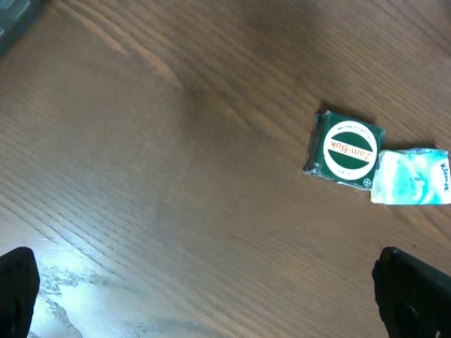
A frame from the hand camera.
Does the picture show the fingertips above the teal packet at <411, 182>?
no
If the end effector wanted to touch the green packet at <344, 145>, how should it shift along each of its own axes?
right: 13.5 cm; down: 7.4 cm; forward: 22.7 cm
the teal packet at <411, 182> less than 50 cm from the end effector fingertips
yes
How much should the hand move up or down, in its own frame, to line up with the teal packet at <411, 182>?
down: 10.6 cm
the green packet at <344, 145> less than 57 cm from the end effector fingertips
yes
